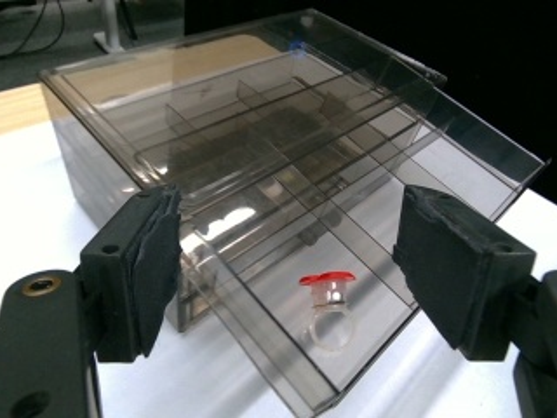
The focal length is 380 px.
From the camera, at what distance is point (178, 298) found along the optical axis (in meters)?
0.19

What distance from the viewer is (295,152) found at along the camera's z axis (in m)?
0.19

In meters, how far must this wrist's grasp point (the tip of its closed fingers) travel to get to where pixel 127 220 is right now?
0.05

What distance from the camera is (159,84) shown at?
0.839 ft

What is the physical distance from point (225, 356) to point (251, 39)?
8.97 inches

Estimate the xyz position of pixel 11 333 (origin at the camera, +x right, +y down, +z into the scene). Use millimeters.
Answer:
(-43, 20, 58)

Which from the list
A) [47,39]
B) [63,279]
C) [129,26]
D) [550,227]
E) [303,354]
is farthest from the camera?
[129,26]

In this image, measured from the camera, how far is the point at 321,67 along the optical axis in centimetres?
33.1

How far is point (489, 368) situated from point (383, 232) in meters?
0.12

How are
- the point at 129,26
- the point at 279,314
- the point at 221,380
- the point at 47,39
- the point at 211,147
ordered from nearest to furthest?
1. the point at 211,147
2. the point at 221,380
3. the point at 279,314
4. the point at 47,39
5. the point at 129,26

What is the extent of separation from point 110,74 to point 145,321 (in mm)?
189

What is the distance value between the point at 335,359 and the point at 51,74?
229mm

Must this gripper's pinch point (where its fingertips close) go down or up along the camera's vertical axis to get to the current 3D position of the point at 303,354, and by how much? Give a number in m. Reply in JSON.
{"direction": "down", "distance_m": 0.048}

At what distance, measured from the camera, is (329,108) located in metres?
0.23

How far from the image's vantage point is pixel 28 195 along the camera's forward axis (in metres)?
0.27

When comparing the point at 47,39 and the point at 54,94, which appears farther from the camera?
the point at 47,39

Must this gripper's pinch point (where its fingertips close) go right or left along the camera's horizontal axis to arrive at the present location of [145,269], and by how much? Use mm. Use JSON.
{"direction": "left", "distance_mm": 35}

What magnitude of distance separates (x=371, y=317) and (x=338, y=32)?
0.735 feet

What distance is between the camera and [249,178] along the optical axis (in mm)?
173

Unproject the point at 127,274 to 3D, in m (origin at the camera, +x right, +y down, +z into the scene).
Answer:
(-0.031, 0.013, 0.075)

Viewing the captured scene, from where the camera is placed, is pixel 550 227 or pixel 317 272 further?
pixel 550 227

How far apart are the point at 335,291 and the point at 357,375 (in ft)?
0.15

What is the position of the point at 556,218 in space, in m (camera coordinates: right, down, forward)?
(0.260, 0.009, 0.361)

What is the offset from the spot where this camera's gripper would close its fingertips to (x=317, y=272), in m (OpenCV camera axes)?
(0.022, 0.043, 0.158)

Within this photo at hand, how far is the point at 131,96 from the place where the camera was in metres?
0.24

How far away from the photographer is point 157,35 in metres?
1.72

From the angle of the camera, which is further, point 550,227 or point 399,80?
point 550,227
